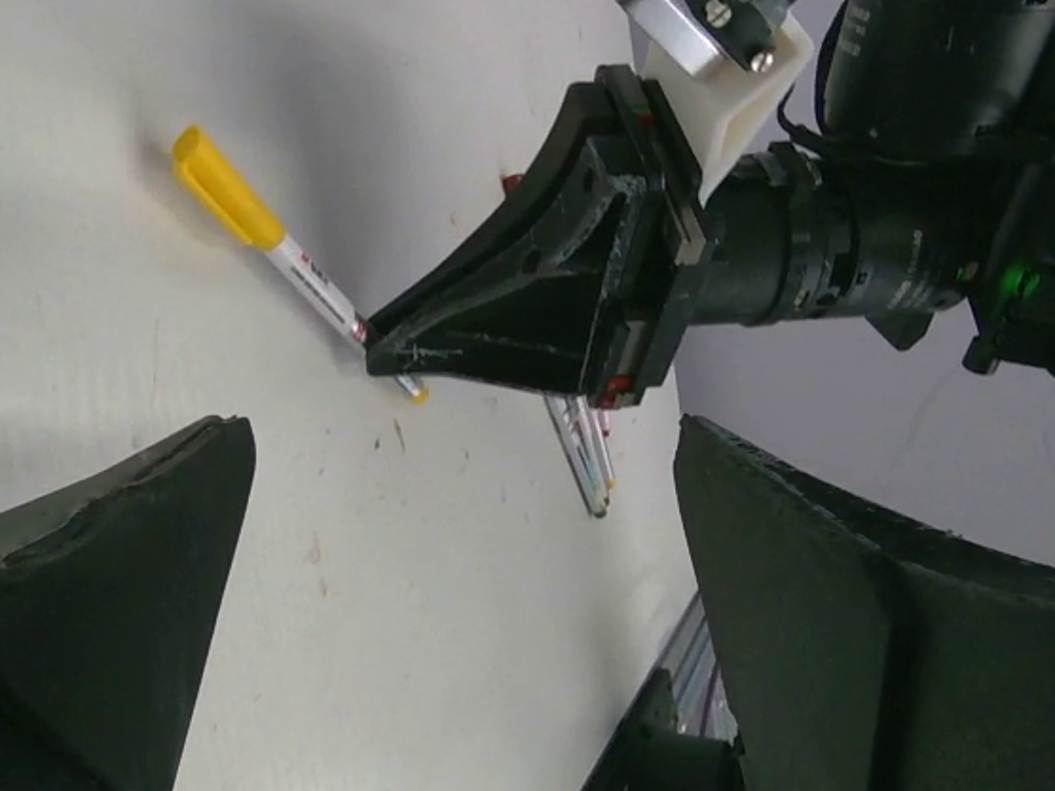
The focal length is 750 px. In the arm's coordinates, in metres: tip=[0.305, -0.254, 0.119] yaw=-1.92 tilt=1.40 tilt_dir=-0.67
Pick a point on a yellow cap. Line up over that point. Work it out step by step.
Yellow cap: at (202, 165)
Going straight down, the gripper lands at: (123, 469)
Error right in the picture ~ -0.006 m, ignoring height (the point only appears right of the landing spot because of the viewpoint)
Error up in the picture ~ 0.082 m
Picture right, in the arm's axes = (cos(yaw), sin(yaw)) = (cos(-1.92), sin(-1.92)) = (-0.342, -0.940)
Picture up, in the arm's axes = (-sin(yaw), cos(yaw)) = (0.940, -0.342)
Move = error right * picture right + error up * picture up = -0.006 * (-0.342, -0.940) + 0.082 * (0.940, -0.342) = (0.079, -0.022) m
Goal = tip + move = (0.305, -0.254) + (0.079, -0.022) = (0.384, -0.276) m
Distance to move = sqrt(0.079**2 + (-0.022)**2) = 0.082 m
Already lined up (within 0.02 m)? 0.082 >= 0.02, so no
